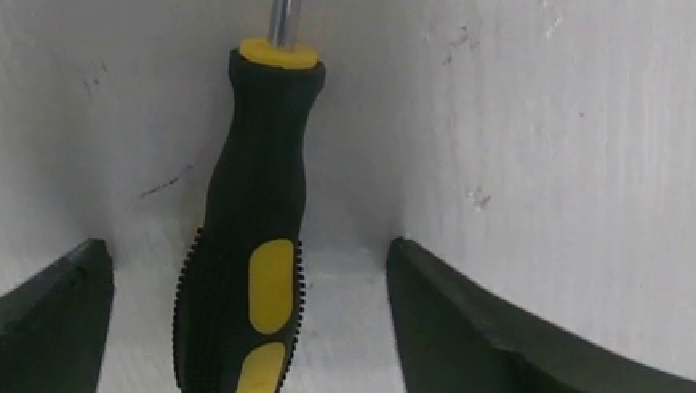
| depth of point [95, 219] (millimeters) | 144 |
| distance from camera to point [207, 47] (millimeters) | 130 |
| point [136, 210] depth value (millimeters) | 144 |
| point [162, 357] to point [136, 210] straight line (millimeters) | 41 |
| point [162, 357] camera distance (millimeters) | 164 |
